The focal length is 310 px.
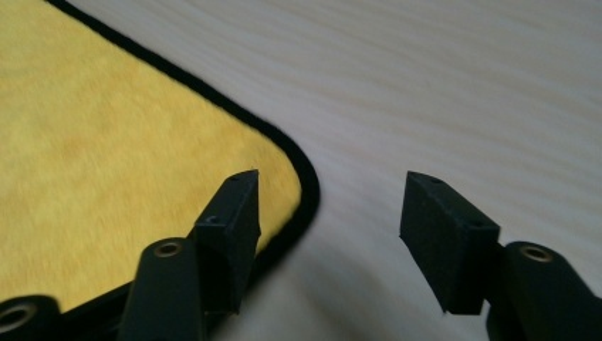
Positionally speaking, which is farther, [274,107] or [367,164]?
[274,107]

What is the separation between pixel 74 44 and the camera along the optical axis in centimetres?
21.0

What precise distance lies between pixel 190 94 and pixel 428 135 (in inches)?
5.37

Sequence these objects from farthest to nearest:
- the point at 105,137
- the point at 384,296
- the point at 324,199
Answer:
the point at 105,137 → the point at 324,199 → the point at 384,296

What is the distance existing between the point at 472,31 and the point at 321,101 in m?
0.122

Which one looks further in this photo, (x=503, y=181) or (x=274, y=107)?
(x=274, y=107)

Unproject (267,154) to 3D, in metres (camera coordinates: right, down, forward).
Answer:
(-0.017, -0.008, 0.158)

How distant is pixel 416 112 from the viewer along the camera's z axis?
0.564 ft

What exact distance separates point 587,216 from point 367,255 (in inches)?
4.02

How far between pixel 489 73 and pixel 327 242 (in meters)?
0.147

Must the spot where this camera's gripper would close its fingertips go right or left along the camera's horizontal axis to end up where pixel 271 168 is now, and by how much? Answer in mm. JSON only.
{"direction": "left", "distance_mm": 23}

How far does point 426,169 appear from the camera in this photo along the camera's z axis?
0.501ft

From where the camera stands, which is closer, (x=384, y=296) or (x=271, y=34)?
(x=384, y=296)

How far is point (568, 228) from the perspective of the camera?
13.6 cm

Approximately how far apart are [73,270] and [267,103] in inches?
4.81

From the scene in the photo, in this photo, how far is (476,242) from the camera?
0.069 metres

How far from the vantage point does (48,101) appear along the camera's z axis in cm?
18.1

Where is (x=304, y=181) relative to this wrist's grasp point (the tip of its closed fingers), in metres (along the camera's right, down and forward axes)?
(-0.007, -0.001, 0.037)

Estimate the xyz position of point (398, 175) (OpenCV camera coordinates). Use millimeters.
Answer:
(48, 3, 152)

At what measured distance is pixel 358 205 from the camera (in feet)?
0.474

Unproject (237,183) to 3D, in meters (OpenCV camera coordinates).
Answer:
(-0.018, 0.004, 0.091)

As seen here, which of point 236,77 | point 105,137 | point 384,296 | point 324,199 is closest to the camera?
point 384,296

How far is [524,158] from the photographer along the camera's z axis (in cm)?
15.4

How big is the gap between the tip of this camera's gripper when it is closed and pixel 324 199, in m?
0.035

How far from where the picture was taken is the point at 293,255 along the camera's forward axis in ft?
0.436

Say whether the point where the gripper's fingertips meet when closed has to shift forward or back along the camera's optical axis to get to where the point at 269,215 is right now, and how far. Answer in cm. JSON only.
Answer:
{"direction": "forward", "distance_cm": 2.6}

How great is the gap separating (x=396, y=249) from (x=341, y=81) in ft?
0.339
